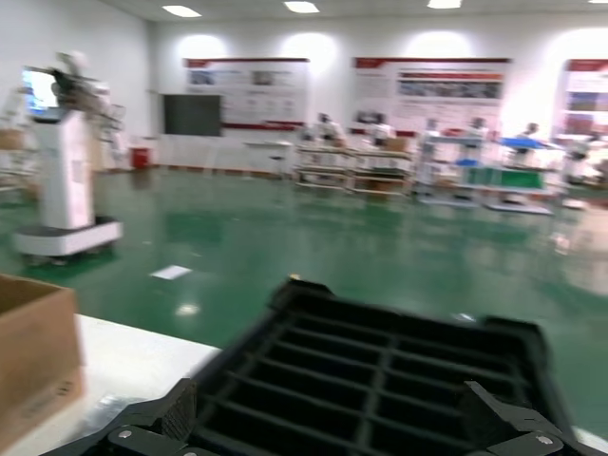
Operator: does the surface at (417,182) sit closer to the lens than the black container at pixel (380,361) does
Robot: no
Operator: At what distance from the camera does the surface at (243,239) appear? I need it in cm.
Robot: 369.3 cm
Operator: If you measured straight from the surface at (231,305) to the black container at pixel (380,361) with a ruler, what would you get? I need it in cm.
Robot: 204.9 cm
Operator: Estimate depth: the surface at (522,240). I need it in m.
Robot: 4.067 m
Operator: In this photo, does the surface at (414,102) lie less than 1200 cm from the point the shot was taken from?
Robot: yes
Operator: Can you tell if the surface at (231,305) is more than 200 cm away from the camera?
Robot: yes
